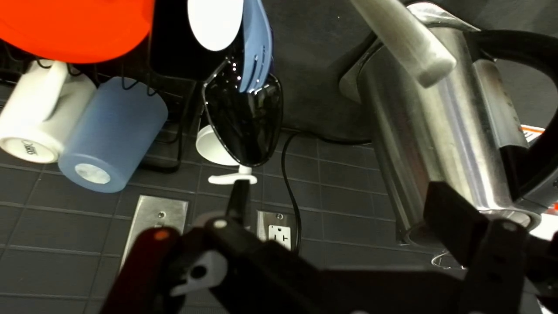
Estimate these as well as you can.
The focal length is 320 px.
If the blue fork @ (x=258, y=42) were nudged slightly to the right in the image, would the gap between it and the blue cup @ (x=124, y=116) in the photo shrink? No
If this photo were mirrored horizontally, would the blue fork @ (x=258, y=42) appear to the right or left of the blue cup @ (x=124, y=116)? Left
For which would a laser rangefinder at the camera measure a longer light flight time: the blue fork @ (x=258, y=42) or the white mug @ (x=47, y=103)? The white mug
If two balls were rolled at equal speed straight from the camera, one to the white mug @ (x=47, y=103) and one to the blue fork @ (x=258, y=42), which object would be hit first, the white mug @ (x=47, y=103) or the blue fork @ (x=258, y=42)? The blue fork
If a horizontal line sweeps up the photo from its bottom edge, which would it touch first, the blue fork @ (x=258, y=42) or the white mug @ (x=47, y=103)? The white mug
